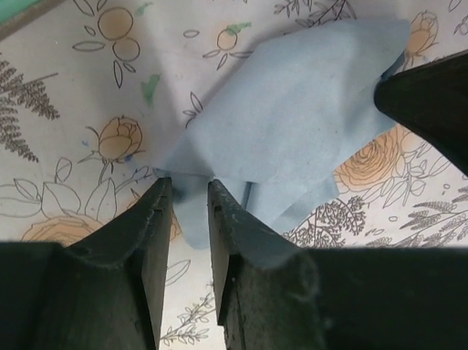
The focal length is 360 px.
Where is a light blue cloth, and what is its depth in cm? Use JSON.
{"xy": [296, 110], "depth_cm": 14.5}
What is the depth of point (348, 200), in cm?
17.7
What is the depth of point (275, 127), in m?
0.146
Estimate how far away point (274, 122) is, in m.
0.145
